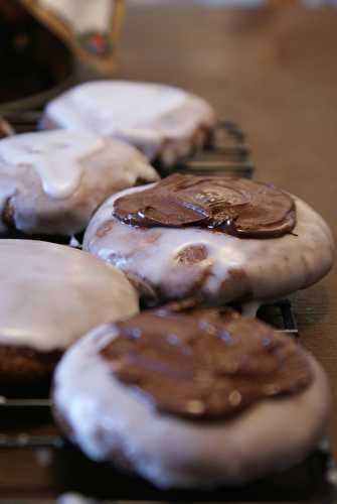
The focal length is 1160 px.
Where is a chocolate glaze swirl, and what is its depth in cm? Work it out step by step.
Location: (205, 360)
Edge pixels: (101, 350), (310, 370)
Size in pixels = √((310 - 101)² + (370 - 350)²) = 210 px
True size ≈ 5.7 cm
Distance = focal length × true size / size in pixels = 1160 × 5.7 / 210 = 31.5 cm
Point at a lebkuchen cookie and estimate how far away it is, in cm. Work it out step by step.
Location: (192, 396)
Edge pixels: (53, 388), (329, 406)
Size in pixels = √((329 - 53)² + (406 - 388)²) = 277 px
True size ≈ 7.3 cm
Distance = focal length × true size / size in pixels = 1160 × 7.3 / 277 = 30.6 cm
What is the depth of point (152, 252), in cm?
38.2
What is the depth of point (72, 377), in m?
0.315
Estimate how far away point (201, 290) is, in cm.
37.6
